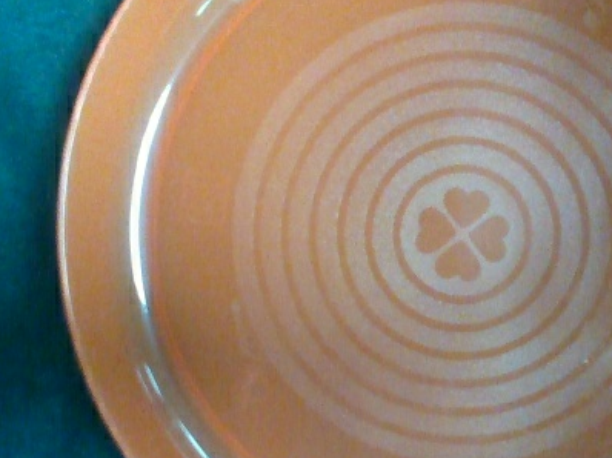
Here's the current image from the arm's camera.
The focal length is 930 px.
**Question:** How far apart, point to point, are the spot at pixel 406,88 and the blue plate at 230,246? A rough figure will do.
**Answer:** I can't spot any blue plate.

**Question:** Point to the plate, then give the depth in meters.
**Answer:** 449,263, 0.23m

